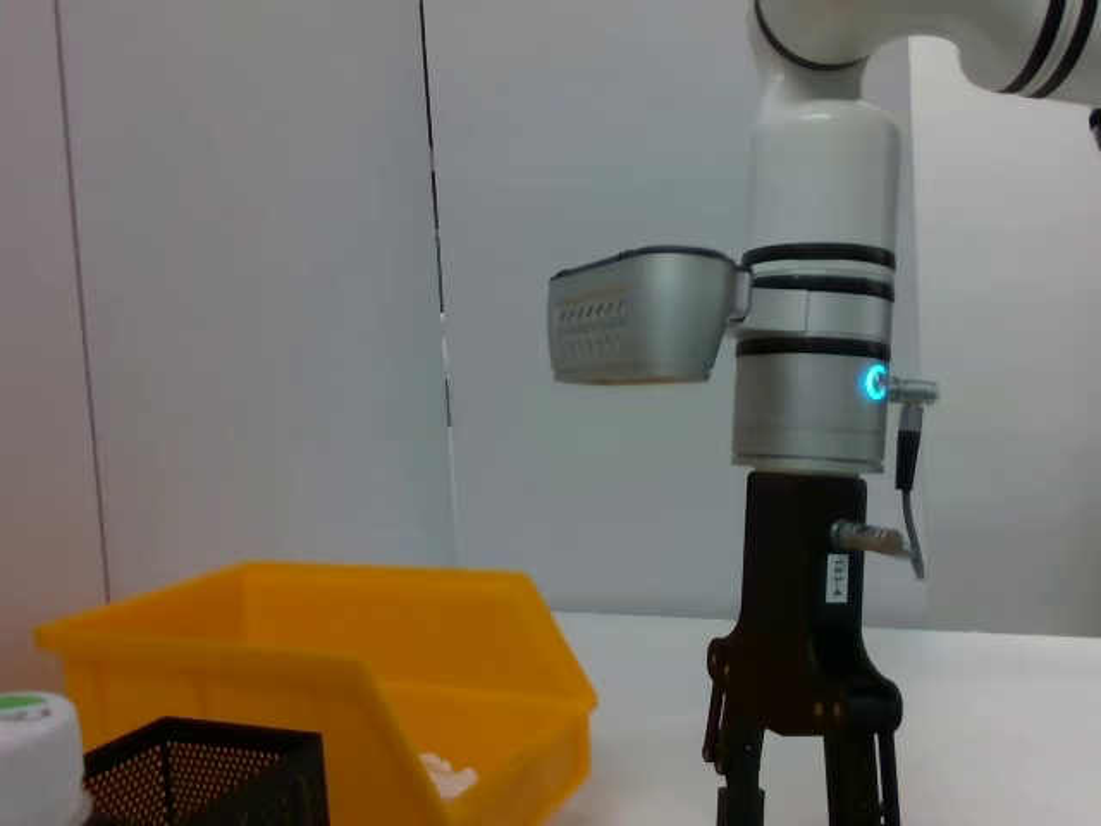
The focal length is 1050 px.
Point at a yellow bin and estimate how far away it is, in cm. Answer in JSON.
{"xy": [399, 663], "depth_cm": 53.9}
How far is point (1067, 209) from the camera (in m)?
2.036
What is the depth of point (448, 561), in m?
0.917
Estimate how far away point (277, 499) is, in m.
0.709
